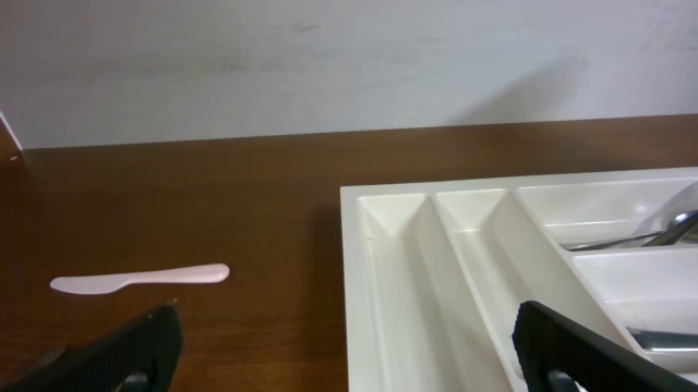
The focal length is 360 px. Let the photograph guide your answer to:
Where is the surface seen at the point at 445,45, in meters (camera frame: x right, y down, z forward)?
(0.149, -0.239, 0.553)

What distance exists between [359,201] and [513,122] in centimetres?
40.9

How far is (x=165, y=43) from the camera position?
53.4cm

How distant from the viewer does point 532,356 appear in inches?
3.42

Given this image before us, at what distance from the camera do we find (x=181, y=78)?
0.561 m

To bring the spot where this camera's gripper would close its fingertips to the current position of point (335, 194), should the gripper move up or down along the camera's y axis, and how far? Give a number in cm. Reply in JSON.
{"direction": "up", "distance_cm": 3.7}

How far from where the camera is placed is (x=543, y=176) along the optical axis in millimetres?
376

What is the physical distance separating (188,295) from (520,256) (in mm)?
312

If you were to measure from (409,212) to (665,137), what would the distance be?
1.587 ft

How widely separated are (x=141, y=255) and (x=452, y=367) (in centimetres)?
32.3

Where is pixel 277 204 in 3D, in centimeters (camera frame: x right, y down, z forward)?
(-9.1, 0.9, 44.1)

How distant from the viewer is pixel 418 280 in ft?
1.105

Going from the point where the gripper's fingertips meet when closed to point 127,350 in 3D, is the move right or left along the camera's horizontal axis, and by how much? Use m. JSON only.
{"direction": "left", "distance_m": 0.046}

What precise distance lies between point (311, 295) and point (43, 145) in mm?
599

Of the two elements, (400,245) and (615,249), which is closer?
(615,249)

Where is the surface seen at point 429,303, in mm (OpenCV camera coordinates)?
(70, 95, 314)

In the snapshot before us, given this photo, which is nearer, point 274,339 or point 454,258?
point 274,339

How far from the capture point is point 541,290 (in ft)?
0.989

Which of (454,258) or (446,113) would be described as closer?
(454,258)

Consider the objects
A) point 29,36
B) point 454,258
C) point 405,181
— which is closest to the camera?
point 454,258

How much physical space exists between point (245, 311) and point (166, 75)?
0.436 meters

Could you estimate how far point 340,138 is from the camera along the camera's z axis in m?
0.592

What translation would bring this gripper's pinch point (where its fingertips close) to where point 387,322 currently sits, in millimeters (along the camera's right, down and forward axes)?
(32, 73, 205)

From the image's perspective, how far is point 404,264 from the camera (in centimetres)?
35.5

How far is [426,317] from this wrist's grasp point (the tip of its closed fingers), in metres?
0.229

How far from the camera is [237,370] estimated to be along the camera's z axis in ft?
0.857

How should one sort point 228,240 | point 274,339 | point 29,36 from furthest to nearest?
1. point 29,36
2. point 228,240
3. point 274,339
